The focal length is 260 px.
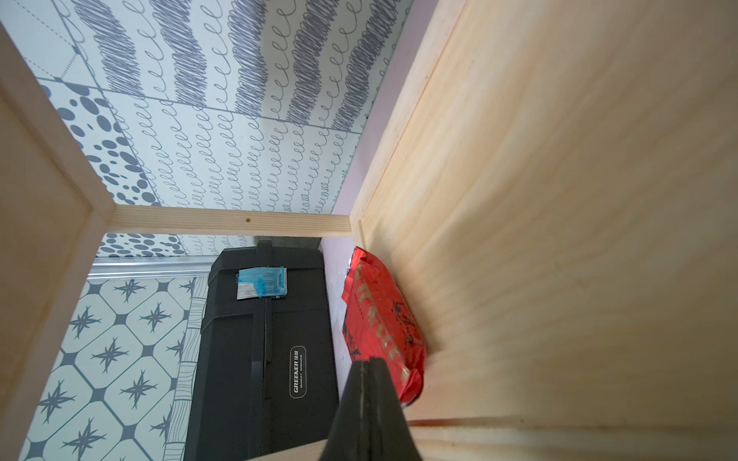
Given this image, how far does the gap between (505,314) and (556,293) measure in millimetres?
21

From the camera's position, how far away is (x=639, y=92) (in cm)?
6.0

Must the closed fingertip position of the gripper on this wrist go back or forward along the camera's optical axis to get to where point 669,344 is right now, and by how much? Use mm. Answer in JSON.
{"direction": "back", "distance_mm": 41}

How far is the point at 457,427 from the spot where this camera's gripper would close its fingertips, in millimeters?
51

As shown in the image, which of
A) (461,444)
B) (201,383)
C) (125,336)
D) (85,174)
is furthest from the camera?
(125,336)

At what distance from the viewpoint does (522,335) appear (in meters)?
0.086

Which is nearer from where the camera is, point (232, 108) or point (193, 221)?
point (193, 221)

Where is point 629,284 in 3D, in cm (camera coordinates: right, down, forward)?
(6.2, 1.3, 6.1)

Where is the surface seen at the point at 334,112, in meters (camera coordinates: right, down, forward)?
(-0.038, -0.129, 0.317)

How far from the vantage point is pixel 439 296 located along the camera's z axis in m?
0.128

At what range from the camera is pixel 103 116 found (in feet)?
0.914

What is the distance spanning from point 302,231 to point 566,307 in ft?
0.653

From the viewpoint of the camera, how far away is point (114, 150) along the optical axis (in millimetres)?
316

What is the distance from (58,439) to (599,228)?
0.704 metres

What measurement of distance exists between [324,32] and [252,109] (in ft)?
0.381

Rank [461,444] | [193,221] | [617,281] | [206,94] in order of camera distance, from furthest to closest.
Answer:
[206,94], [193,221], [461,444], [617,281]

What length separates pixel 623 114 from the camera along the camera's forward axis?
0.206 ft

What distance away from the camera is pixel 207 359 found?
33.0cm

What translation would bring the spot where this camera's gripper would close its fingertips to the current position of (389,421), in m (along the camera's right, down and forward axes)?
(0.005, -0.005, -0.030)

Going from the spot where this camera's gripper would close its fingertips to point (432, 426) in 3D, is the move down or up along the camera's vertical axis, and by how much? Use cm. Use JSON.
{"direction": "down", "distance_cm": 4.1}

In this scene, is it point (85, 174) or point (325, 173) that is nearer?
point (85, 174)

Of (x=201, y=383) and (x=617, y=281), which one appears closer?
(x=617, y=281)

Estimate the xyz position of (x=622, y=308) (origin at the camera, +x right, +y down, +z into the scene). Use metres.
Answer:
(0.062, 0.019, 0.062)

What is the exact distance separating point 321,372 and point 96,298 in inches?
19.02

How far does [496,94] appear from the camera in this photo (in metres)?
0.099

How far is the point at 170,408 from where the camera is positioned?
0.458m

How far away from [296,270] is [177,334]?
0.982 feet
